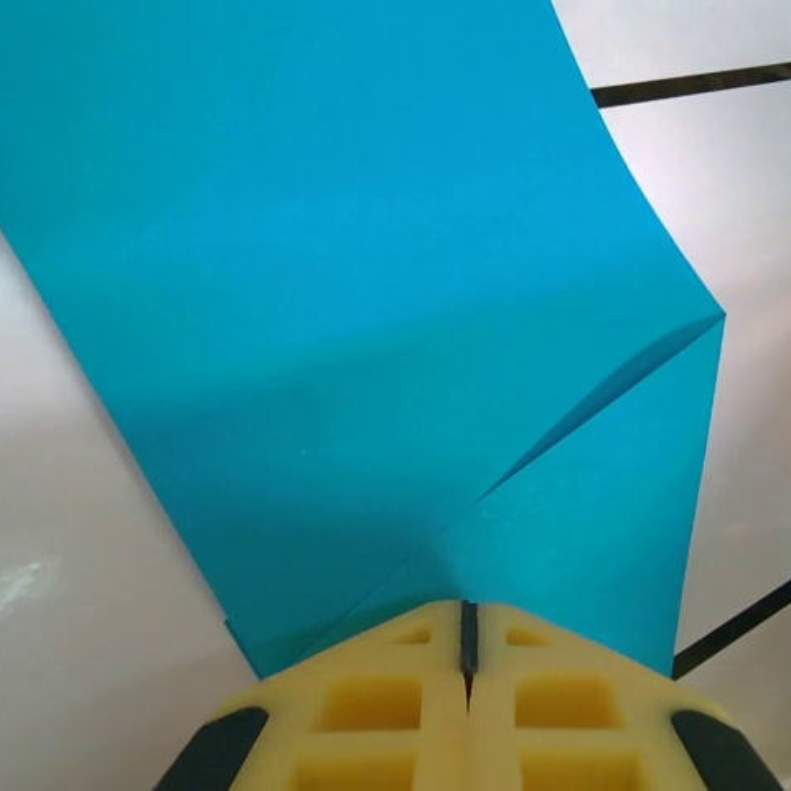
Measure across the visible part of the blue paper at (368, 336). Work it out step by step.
Actual size ≈ 10.8 cm
Opposite edges: (66, 336), (719, 336)
Apparent size = 719 - 66 = 653 px
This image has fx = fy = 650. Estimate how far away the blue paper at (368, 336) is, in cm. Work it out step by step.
Depth = focal length × actual size / apparent size = 650 × 10.8 / 653 = 10.8 cm
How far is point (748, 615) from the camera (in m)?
0.120
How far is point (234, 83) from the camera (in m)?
0.094
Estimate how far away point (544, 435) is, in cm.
10.7
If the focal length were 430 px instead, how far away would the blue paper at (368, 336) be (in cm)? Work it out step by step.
Depth = focal length × actual size / apparent size = 430 × 10.8 / 653 = 7.1 cm
